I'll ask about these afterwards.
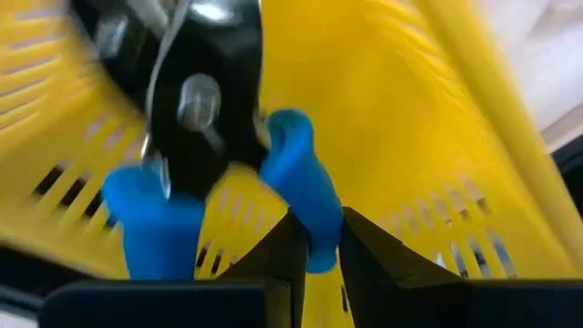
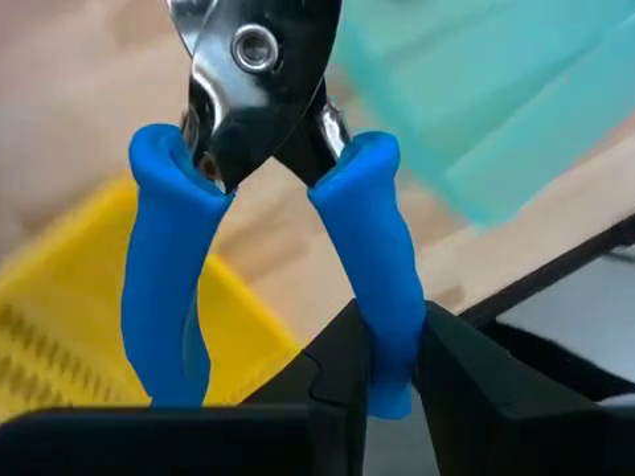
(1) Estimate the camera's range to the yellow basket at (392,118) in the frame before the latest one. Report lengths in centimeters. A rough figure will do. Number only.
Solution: 15
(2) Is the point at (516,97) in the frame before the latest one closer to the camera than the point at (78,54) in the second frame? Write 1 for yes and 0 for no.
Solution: 1
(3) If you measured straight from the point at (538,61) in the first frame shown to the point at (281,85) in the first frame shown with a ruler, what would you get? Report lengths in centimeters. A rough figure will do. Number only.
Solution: 12
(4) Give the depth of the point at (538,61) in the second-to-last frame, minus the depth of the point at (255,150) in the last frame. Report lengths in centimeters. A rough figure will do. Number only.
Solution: 5
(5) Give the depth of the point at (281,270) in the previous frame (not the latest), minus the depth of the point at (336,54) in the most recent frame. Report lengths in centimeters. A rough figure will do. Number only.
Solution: -17
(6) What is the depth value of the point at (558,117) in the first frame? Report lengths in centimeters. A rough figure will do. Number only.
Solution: 15
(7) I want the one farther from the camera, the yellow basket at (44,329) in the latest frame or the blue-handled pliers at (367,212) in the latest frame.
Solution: yellow basket
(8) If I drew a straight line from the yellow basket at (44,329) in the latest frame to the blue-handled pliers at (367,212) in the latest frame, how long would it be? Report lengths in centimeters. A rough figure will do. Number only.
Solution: 23
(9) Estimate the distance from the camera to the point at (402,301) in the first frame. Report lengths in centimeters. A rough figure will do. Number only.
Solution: 5
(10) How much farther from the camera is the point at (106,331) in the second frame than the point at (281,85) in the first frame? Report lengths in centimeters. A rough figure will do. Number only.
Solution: 12
